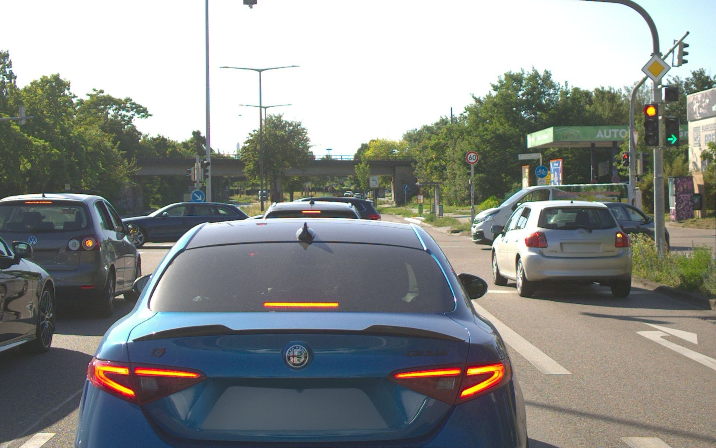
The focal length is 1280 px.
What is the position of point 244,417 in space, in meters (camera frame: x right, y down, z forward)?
(-0.40, 0.70, 4.57)

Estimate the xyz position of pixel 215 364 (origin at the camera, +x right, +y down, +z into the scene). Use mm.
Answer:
(-500, 516, 4571)

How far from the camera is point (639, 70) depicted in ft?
82.6

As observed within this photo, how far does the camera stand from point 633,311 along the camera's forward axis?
58.7ft

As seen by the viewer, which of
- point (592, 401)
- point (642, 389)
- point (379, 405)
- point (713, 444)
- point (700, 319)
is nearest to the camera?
point (379, 405)

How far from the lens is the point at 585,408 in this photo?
9.42 m

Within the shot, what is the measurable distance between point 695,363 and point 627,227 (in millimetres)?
7596

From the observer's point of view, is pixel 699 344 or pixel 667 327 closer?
pixel 699 344

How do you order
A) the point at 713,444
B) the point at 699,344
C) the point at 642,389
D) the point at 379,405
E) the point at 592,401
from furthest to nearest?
the point at 699,344 > the point at 642,389 > the point at 592,401 > the point at 713,444 > the point at 379,405

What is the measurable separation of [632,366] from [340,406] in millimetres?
7899

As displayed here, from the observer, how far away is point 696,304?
19200 millimetres

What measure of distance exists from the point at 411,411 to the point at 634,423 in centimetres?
469

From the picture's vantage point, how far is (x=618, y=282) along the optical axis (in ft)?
64.2

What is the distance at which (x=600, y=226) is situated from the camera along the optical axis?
772 inches

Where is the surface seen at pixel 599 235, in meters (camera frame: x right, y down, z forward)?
(3.70, 0.24, 19.41)

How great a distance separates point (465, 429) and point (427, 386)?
0.70 feet

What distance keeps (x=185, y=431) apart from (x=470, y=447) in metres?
1.03

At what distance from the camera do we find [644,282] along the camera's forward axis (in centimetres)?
1957

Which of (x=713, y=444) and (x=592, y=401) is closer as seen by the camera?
(x=713, y=444)

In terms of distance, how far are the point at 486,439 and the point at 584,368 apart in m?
7.42

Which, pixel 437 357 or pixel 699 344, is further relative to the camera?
pixel 699 344

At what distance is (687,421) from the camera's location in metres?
8.94

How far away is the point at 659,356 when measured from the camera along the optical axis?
12.8 metres
